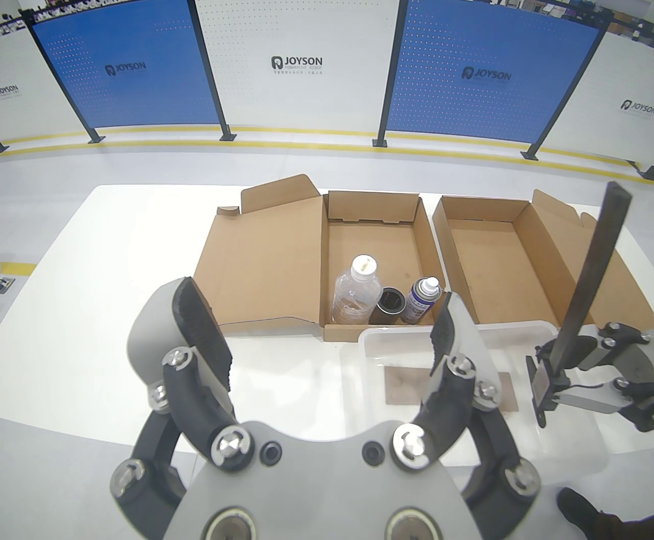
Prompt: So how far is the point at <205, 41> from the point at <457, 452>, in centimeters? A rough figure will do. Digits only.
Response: 275

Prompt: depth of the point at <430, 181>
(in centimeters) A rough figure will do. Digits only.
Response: 199

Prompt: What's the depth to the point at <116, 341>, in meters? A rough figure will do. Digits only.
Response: 0.43

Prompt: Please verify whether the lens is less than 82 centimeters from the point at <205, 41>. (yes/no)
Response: no

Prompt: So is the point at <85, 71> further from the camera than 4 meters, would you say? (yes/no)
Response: no

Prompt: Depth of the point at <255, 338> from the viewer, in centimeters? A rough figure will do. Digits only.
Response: 44

